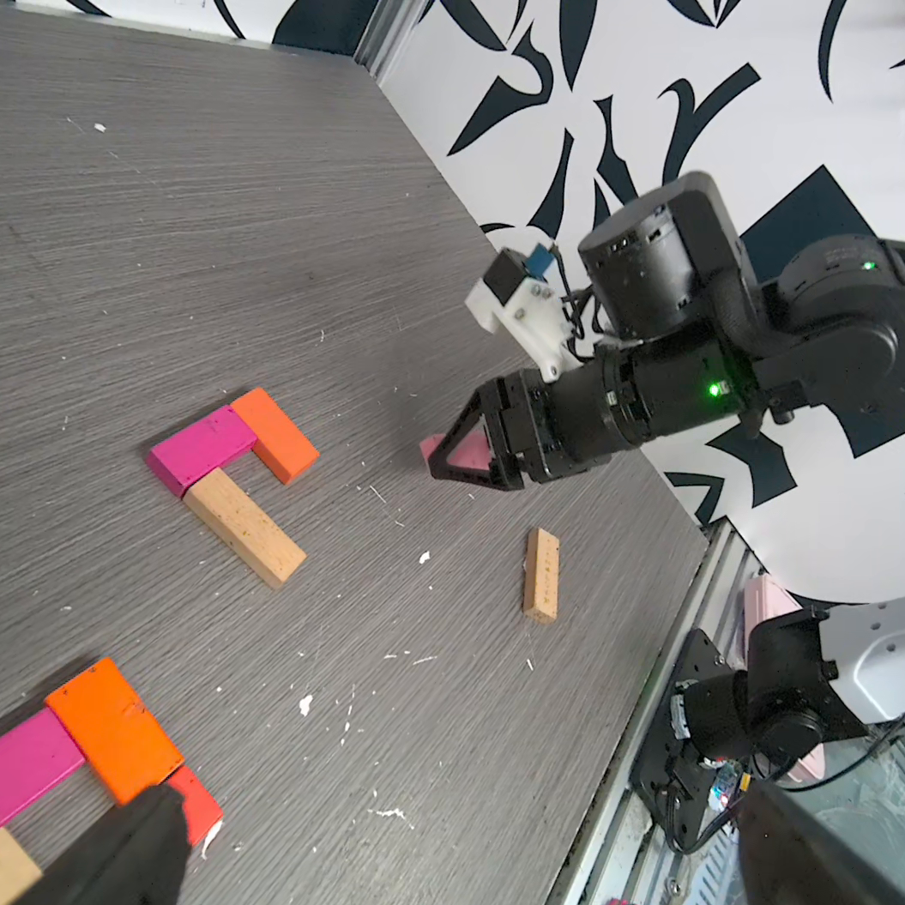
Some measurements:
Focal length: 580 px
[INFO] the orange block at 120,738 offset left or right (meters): left 0.15
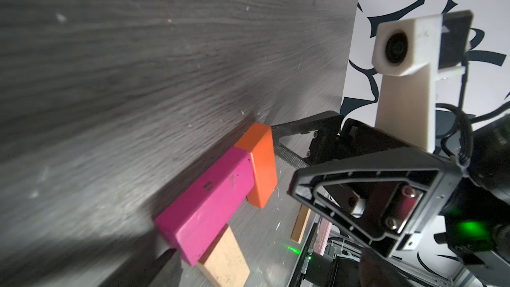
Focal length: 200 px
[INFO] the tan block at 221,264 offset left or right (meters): left 0.03
